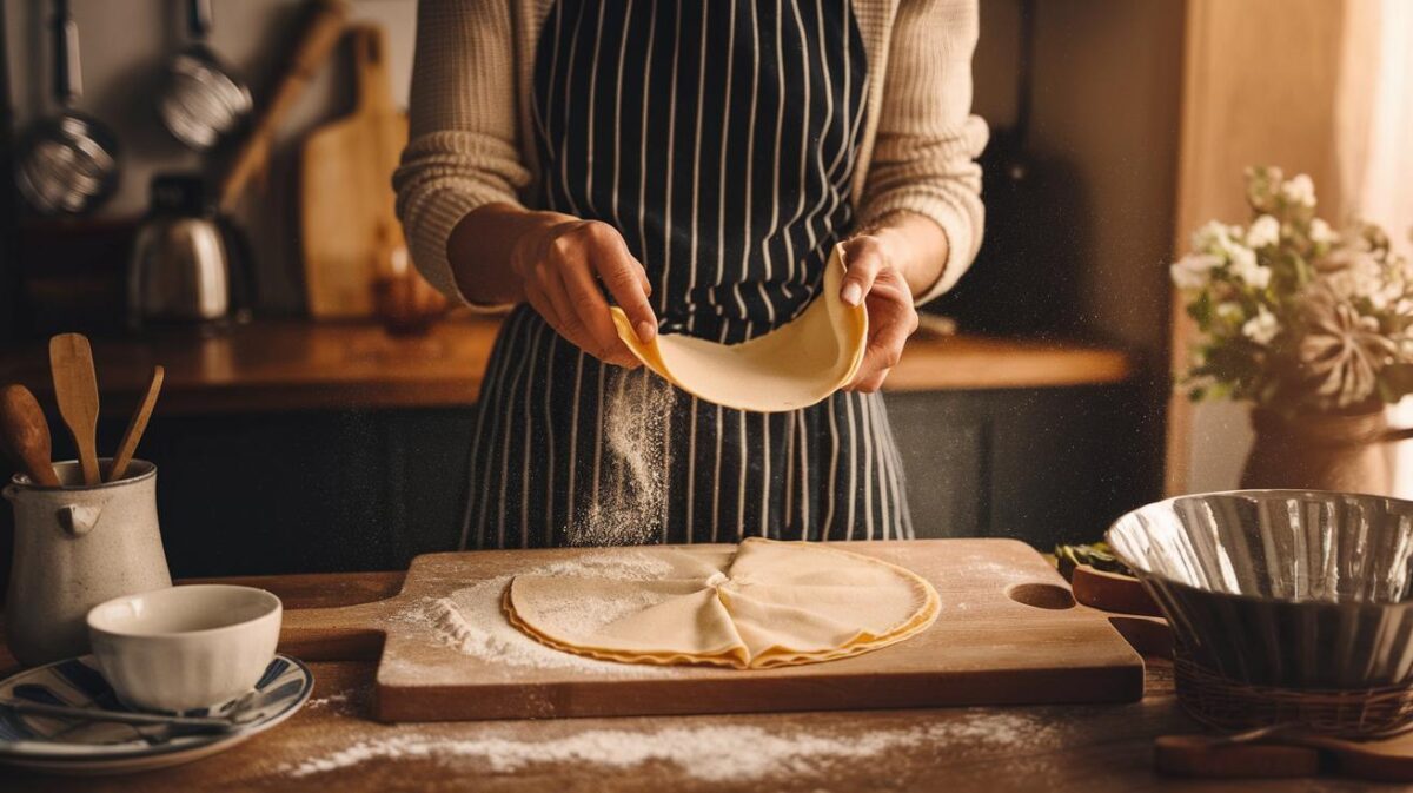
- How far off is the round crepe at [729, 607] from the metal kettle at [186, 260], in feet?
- ~3.7 feet
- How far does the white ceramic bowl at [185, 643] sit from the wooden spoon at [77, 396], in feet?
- ~0.7 feet
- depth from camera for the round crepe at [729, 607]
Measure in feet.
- ~4.1 feet
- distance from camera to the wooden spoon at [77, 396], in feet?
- ~3.9 feet
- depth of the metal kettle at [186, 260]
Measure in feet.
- ~7.2 feet
